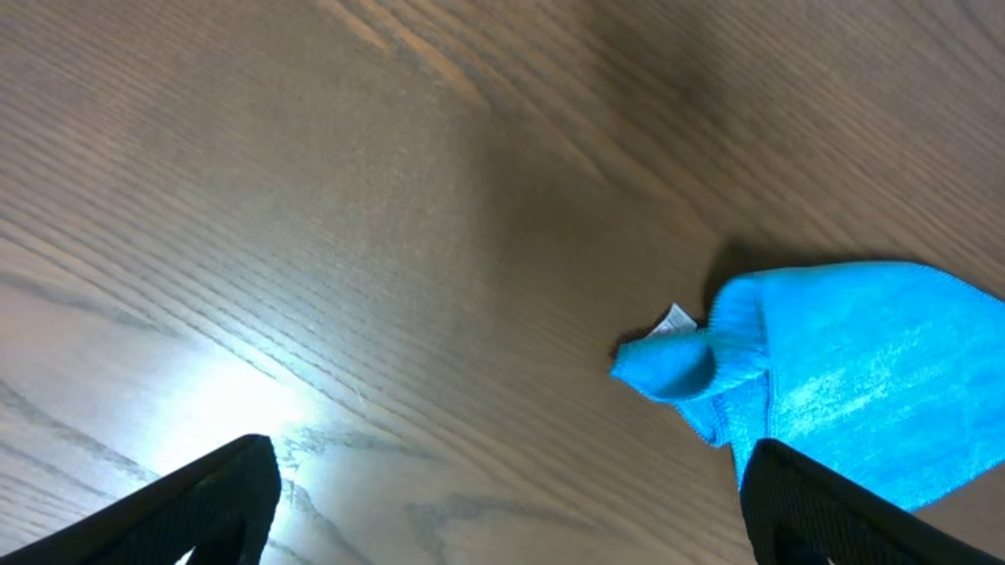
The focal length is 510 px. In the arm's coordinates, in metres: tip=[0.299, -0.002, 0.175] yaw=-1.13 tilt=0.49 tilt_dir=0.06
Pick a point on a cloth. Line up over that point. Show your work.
Cloth: pixel (842, 361)
Spot straight below the gripper: (437, 343)
Error right in the picture ≈ 0.248 m
Error up in the picture ≈ -0.012 m
Picture right, in the arm's axes = (cos(yaw), sin(yaw)) = (cos(-1.13), sin(-1.13)) = (0.427, -0.904)
Picture up, in the arm's axes = (-sin(yaw), cos(yaw)) = (0.904, 0.427)
Move = error right × picture right + error up × picture up = 0.248 × (0.427, -0.904) + (-0.012) × (0.904, 0.427) = (0.095, -0.229) m
Target = tip + move = (0.299, -0.002) + (0.095, -0.229) = (0.394, -0.231) m
Distance to move = √(0.095² + (-0.229)²) = 0.248 m
Lined up already (within 0.02 m)? 0.248 ≥ 0.02, so no
